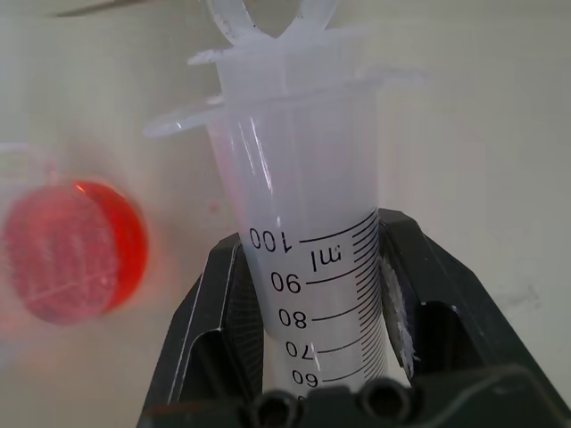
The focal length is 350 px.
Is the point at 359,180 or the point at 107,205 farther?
the point at 107,205

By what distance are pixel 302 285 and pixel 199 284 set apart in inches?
0.81

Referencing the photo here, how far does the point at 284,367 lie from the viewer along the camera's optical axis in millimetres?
83

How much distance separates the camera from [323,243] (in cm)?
7.0

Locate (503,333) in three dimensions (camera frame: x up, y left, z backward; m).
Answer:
(-0.021, -0.038, -0.060)

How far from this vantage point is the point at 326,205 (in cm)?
6.8

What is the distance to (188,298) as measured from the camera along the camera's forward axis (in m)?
0.067

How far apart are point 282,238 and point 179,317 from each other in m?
0.024

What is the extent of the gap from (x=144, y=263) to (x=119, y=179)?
3.7 cm

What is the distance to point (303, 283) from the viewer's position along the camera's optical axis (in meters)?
0.073

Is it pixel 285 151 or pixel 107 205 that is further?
pixel 107 205

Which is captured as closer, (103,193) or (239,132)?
(239,132)

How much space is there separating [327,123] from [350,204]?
0.054 ft

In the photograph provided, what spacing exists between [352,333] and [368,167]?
38mm

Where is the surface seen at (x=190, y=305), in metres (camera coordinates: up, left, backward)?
(-0.017, 0.017, -0.065)

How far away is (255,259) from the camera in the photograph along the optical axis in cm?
7.5

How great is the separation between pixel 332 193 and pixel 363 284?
2.3 centimetres

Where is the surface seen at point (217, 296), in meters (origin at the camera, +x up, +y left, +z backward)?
(-0.015, 0.012, -0.066)

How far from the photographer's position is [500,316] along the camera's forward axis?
0.061 metres

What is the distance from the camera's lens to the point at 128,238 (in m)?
0.143

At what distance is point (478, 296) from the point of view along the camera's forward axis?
0.062m
